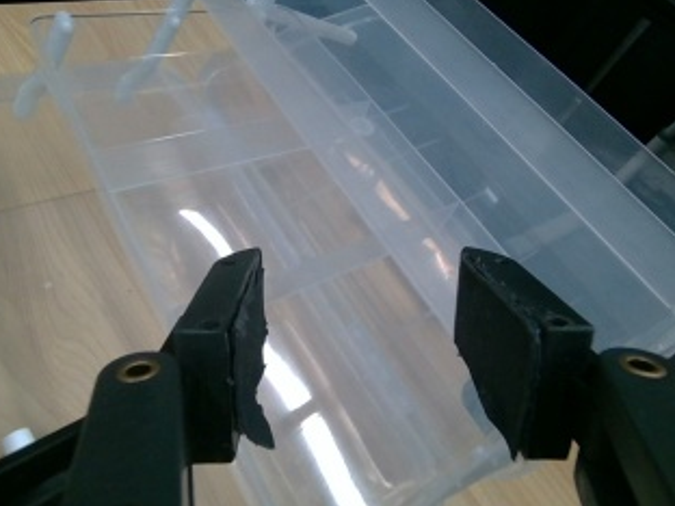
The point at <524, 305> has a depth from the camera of 78 millimeters.
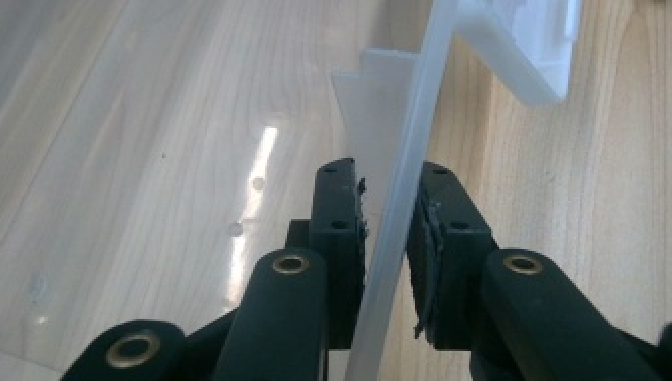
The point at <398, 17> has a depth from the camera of 216 millimeters.
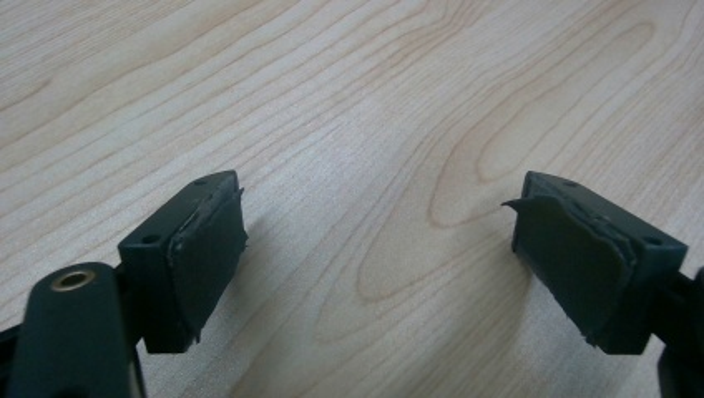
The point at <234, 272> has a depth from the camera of 97 millimeters.
